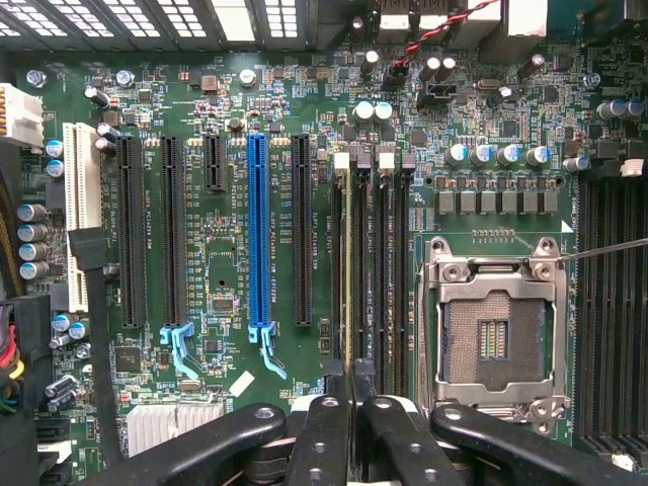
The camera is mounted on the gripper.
> Is the spot at pixel x=118, y=47 less than 20 inches from the camera? Return a boolean.
True
> So is the spot at pixel x=405, y=153 further from the camera than 5 inches, would you say? Return a boolean.
True
> depth from camera for the spot at pixel x=430, y=51
7.6 inches
> Could you estimate how far the spot at pixel x=311, y=279 is from the camera?
7.7 inches
> depth from camera for the spot at pixel x=454, y=69
7.7 inches
> what depth is the spot at pixel x=161, y=329 at
7.7 inches
> Estimate depth: the spot at pixel x=76, y=226.
7.0 inches
